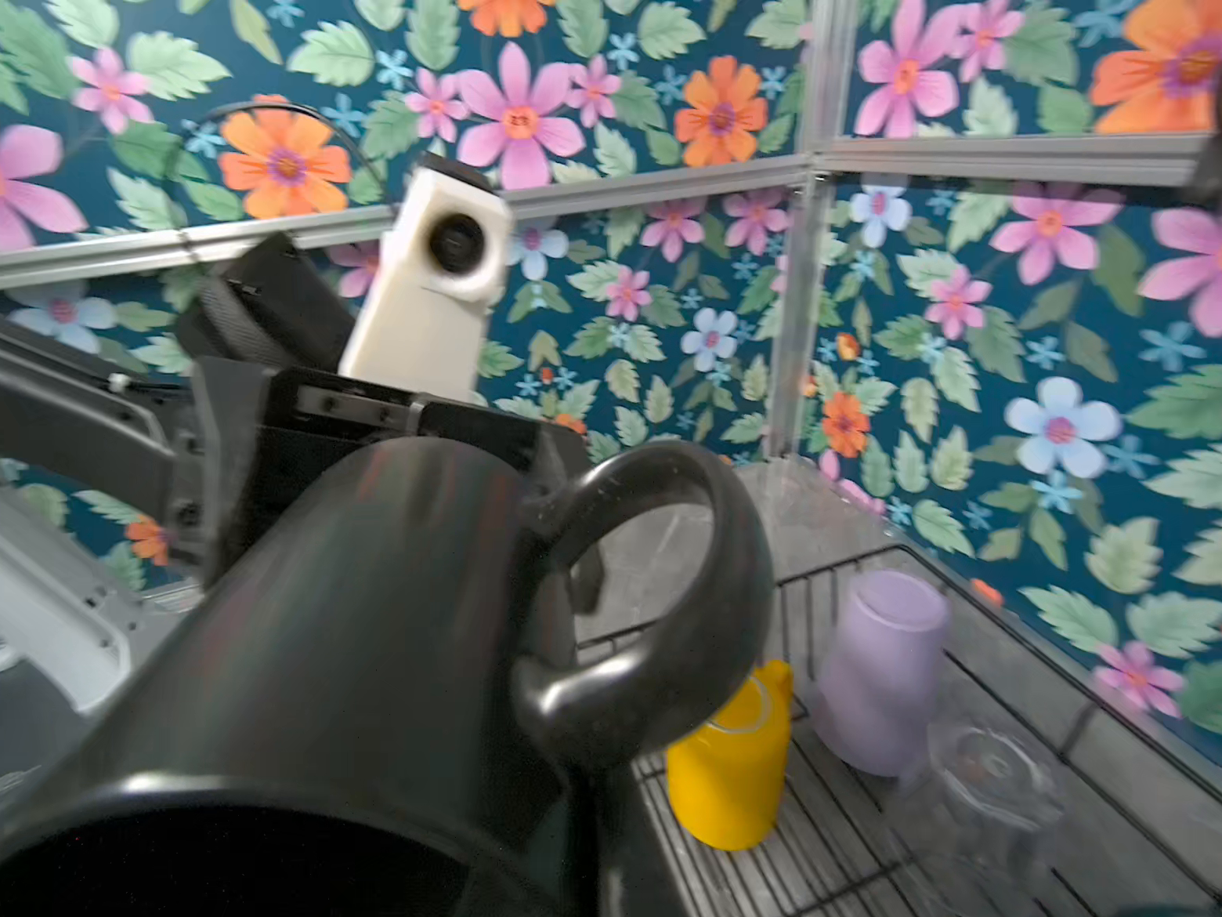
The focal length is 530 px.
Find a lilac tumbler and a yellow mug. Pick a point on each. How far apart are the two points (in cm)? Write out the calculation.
Lilac tumbler: at (877, 683), depth ≈ 37.2 cm
Yellow mug: at (726, 766), depth ≈ 33.4 cm
Offset across the image ≈ 12.2 cm
Depth offset = 37.2 - 33.4 = 3.8 cm
Straight-line distance = √(offset across the image² + depth offset²) = √(12.2² + 3.8²) = 12.8 cm
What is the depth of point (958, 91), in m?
0.513
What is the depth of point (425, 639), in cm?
6.8
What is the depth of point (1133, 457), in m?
0.442
